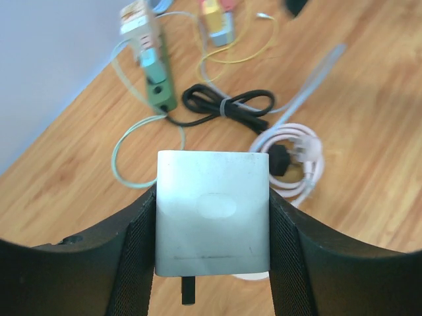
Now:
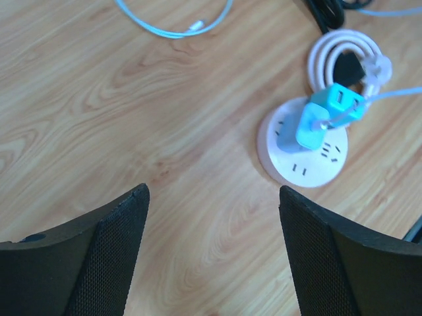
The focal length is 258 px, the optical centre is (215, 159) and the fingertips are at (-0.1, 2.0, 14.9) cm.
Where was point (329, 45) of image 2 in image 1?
[257, 145]
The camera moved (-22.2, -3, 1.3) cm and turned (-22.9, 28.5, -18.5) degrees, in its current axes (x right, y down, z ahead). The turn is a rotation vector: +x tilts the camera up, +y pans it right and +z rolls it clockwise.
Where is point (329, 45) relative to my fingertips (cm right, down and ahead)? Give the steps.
Same point in image 1: (257, 145)
Lens distortion: small
Without the rotation = (257, 145) rotated by (22.9, -28.5, 18.5) degrees = (145, 24)
Shift in x = 145 - 329 = -184 px
Pixels from centre = 145 - 215 = -70 px
Depth = (focal length · move right - pixels from centre · move ahead) / shift = (258 · (-22.2) - (-70) · 1.3) / (-184) = (-5727.6 - (-91)) / (-184) = -5636.6 / (-184) = 30.6 cm
Right of the camera ≈ 13.7 cm
Down from the camera ≈ -13.9 cm
Offset = (right, down, depth) - fingertips = (13.7, -13.9, 30.6) - (-0.1, 2.0, 14.9) = (13.8, -15.9, 15.7) cm
Between the fingers? no
